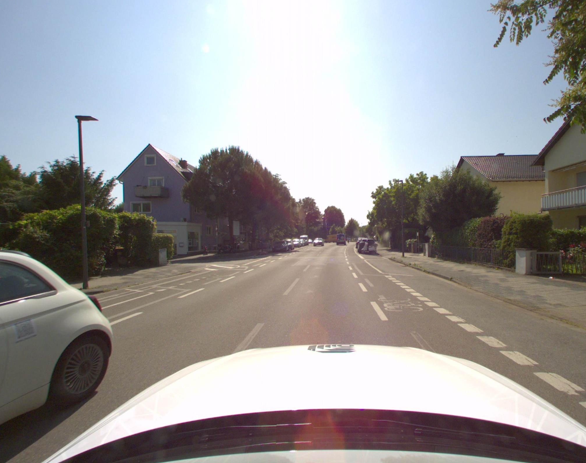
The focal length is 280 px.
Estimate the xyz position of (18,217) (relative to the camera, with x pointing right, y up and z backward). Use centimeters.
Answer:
(-1403, 70, -1658)

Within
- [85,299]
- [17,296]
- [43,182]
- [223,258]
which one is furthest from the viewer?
[223,258]

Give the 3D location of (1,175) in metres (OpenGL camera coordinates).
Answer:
(-15.77, 2.97, -17.72)

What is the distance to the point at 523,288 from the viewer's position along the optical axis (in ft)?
24.6

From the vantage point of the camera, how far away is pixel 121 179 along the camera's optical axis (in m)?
36.7

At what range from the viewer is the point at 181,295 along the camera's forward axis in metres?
8.11

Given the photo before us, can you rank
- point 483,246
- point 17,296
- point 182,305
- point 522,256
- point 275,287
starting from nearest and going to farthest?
point 17,296, point 182,305, point 275,287, point 522,256, point 483,246

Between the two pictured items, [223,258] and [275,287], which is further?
[223,258]

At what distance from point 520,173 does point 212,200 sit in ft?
99.1

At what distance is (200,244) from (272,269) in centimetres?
2584

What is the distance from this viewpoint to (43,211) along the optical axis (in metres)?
16.8

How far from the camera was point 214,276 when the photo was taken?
40.4 ft

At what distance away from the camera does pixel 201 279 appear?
36.9 ft

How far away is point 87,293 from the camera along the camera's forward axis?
124 inches

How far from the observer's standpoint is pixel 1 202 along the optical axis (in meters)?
15.8

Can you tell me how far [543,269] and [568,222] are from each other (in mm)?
11825

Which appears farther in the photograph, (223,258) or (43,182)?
(223,258)

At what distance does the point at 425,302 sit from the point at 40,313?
6.28 m

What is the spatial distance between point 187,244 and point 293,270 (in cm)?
2229

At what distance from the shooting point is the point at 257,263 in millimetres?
18463

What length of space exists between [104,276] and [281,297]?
430 centimetres

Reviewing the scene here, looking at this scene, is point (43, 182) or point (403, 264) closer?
point (403, 264)

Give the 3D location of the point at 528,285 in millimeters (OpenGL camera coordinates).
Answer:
(7173, -1618, -7791)
